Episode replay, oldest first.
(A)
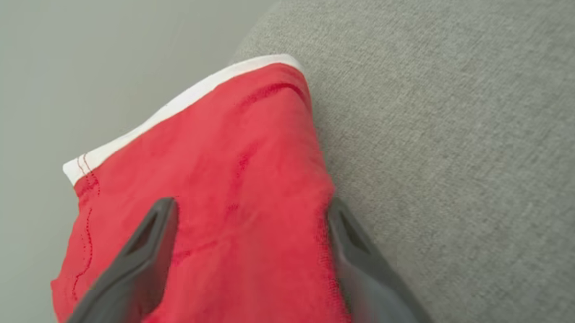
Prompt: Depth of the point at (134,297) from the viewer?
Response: 7.1 cm

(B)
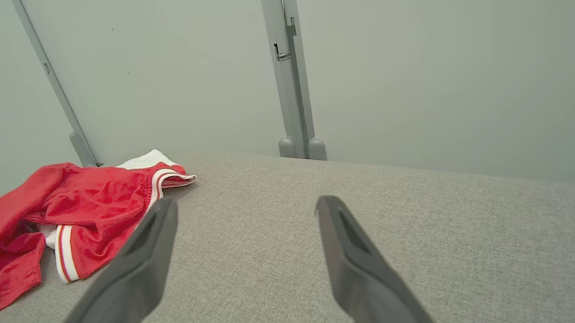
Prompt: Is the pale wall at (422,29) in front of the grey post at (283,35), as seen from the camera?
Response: yes

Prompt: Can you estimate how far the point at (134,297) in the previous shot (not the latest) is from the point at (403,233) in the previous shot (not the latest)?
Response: 8.4 cm

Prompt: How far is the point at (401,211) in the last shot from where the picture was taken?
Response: 32.8 cm

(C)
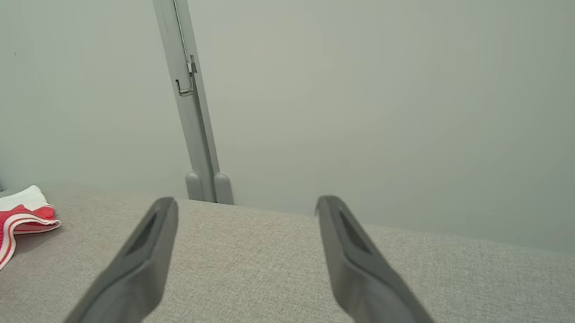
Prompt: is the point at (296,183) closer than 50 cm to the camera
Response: no

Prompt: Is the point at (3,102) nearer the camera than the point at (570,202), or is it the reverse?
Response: the point at (570,202)

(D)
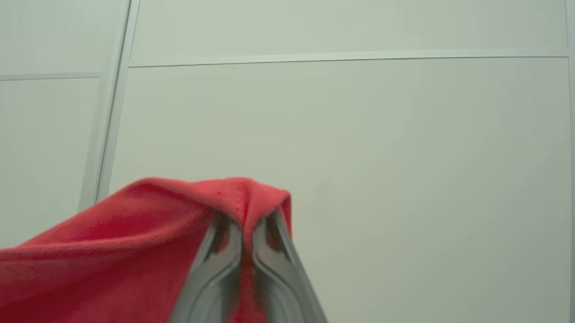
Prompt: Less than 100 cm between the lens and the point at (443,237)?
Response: yes

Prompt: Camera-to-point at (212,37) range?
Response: 79.5 cm

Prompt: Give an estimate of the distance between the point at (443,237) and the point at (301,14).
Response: 51.4 cm

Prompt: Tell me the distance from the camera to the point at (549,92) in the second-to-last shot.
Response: 50.9 cm

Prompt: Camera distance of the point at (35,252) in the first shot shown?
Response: 53.7 cm

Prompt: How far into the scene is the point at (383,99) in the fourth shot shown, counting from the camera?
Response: 71.9 cm

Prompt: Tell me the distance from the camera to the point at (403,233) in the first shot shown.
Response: 11.9 cm

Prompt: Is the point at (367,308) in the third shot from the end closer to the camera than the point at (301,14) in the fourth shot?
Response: yes

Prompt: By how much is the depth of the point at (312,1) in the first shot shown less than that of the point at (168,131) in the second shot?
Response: 80.2 cm

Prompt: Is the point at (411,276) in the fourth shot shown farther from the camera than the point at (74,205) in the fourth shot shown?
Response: no

